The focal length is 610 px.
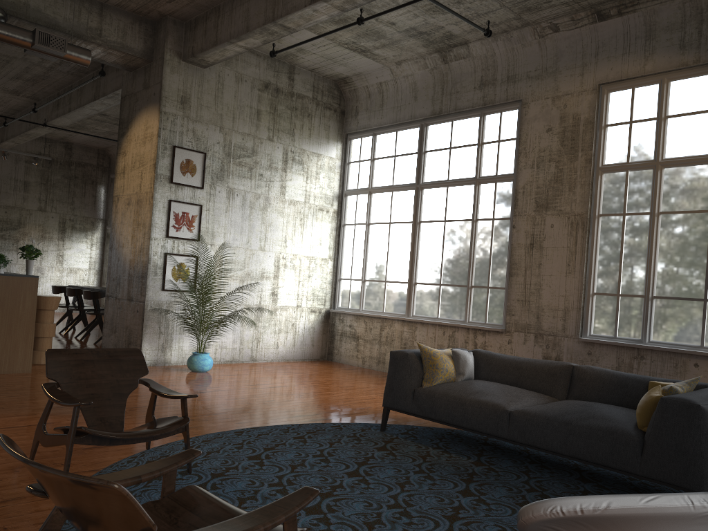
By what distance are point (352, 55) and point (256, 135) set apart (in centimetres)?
207

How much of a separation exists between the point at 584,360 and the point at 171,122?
271 inches

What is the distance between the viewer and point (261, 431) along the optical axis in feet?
18.7

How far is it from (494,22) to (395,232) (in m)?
3.70

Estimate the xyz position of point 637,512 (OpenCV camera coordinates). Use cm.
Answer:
(65, 52, 140)

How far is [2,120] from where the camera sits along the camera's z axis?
16.7 m

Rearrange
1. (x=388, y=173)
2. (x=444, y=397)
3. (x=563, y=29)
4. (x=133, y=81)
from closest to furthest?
(x=444, y=397) < (x=563, y=29) < (x=133, y=81) < (x=388, y=173)

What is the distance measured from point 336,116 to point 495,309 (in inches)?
195

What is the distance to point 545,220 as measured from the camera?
338 inches

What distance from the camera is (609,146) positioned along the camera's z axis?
8047 millimetres

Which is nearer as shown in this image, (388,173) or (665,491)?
(665,491)

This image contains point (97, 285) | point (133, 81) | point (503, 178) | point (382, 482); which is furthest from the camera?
point (97, 285)

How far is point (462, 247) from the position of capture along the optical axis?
31.7 feet

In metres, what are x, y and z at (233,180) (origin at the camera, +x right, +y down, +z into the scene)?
(-1.99, -1.72, 10.12)

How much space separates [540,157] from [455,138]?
1.65 meters

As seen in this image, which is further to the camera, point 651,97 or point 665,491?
point 651,97

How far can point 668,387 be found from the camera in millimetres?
4437

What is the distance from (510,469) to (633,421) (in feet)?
3.49

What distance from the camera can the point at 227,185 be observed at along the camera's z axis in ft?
32.9

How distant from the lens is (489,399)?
5.26 meters

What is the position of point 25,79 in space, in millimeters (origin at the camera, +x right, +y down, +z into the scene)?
(-6880, -4313, 12825)

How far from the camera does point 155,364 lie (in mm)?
9323

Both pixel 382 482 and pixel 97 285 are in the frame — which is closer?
pixel 382 482
